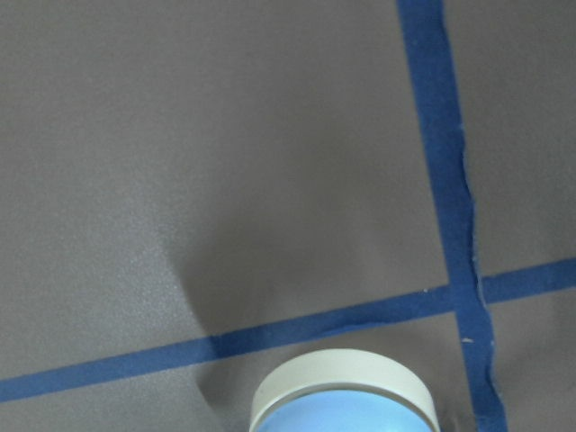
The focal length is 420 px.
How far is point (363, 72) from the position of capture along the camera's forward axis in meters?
0.117

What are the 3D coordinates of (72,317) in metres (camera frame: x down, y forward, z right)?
(0.036, 0.153, -0.079)

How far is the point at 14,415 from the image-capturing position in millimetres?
173

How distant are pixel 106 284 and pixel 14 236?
3.4 cm

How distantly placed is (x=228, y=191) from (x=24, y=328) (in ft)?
0.318

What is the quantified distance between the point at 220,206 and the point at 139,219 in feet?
0.090

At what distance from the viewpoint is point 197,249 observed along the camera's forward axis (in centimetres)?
14.0

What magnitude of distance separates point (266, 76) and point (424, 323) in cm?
9.8

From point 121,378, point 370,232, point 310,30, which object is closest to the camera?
point 310,30

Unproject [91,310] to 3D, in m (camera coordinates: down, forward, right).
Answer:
(0.033, 0.152, -0.071)

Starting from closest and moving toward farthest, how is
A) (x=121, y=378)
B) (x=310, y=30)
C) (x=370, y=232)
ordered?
(x=310, y=30)
(x=370, y=232)
(x=121, y=378)

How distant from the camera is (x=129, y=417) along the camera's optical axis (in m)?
0.170

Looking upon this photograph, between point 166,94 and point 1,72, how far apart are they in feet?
0.157

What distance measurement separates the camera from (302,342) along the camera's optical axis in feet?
0.497

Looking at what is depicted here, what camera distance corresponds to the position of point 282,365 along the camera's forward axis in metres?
0.150

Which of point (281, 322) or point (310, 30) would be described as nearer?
point (310, 30)

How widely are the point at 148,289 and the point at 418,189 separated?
9.7 cm

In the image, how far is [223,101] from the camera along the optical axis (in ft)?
0.398

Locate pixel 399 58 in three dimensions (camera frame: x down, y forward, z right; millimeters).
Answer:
(-44, 116, 31)

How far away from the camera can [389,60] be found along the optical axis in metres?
0.116

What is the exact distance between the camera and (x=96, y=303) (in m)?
0.150

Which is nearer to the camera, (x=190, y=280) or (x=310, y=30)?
(x=310, y=30)

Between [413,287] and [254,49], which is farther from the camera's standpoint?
[413,287]
